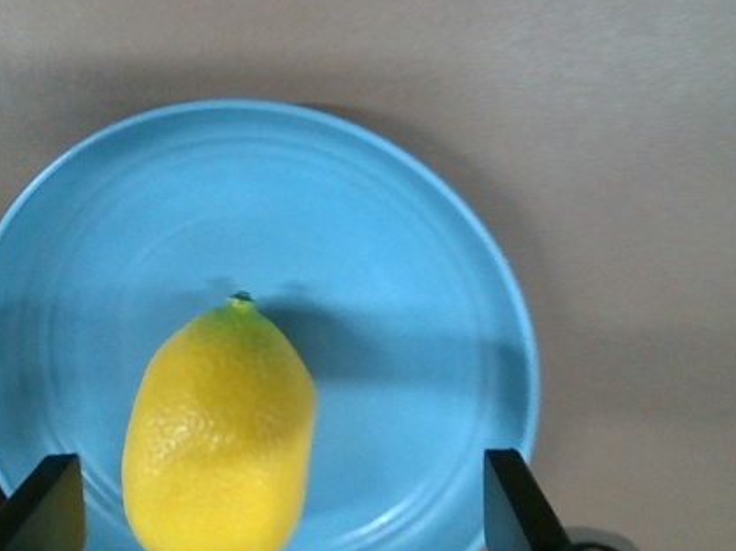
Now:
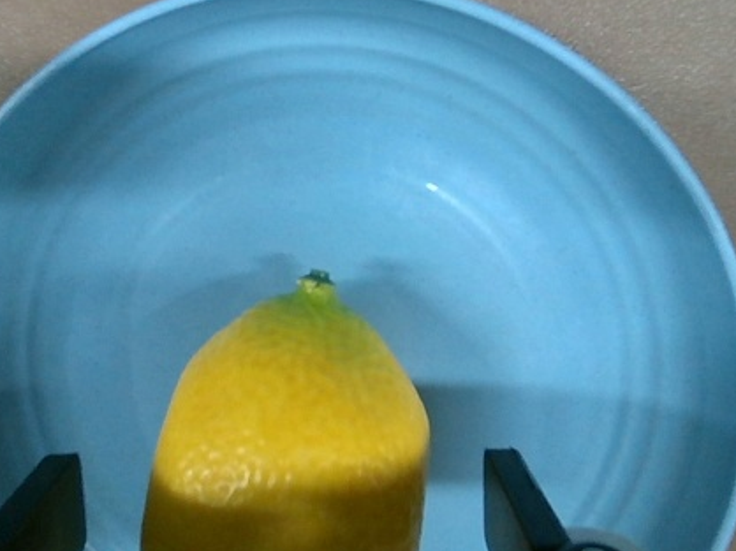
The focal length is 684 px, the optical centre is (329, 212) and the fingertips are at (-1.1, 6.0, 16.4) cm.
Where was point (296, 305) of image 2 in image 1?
[225, 315]
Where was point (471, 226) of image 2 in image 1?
[355, 258]
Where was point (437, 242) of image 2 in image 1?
[332, 269]
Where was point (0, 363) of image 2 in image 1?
[30, 352]
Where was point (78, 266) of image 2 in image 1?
[83, 285]
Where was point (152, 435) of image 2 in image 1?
[134, 401]
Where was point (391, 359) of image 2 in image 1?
[288, 351]
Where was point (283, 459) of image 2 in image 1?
[208, 411]
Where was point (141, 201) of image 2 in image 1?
[127, 240]
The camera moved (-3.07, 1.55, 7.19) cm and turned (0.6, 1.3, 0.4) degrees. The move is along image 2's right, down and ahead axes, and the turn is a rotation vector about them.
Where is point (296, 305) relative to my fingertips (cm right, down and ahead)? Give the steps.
In image 1: (225, 315)
Lens distortion: small
Corrected for the turn = (225, 315) rotated by (-0.6, -1.3, -0.4) degrees = (210, 324)
Shift in x = 210 - 296 = -86 px
Pixels from centre = 210 - 329 = -119 px
Depth = (focal length · move right - pixels from centre · move ahead) / shift = (684 · (-3.07) - (-119) · 7.19) / (-86) = (-2099.88 - (-855.61)) / (-86) = -1244.27 / (-86) = 14.5 cm
Right of the camera = (x - centre x) · depth / focal length = (296 - 329) · 14.5 / 684 = -0.7 cm
Down from the camera = (y - centre y) · depth / focal length = (305 - 212) · 14.5 / 684 = 2.0 cm
Offset = (right, down, depth) - fingertips = (-0.7, 2.0, 14.5) - (-1.1, 6.0, 16.4) = (0.4, -4.0, -1.9) cm
Between the fingers? no
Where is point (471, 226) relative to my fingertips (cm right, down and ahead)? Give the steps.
In image 1: (355, 258)
Lens distortion: small
Corrected for the turn = (355, 258) rotated by (-0.6, -1.3, -0.4) degrees = (340, 265)
Shift in x = 340 - 471 = -131 px
Pixels from centre = 340 - 329 = 11 px
Depth = (focal length · move right - pixels from centre · move ahead) / shift = (684 · (-3.07) - 11 · 7.19) / (-131) = (-2099.88 - 79.09) / (-131) = -2178.97 / (-131) = 16.6 cm
Right of the camera = (x - centre x) · depth / focal length = (471 - 329) · 16.6 / 684 = 3.4 cm
Down from the camera = (y - centre y) · depth / focal length = (226 - 212) · 16.6 / 684 = 0.3 cm
Offset = (right, down, depth) - fingertips = (3.4, 0.3, 16.6) - (-1.1, 6.0, 16.4) = (4.5, -5.7, 0.2) cm
Between the fingers? no
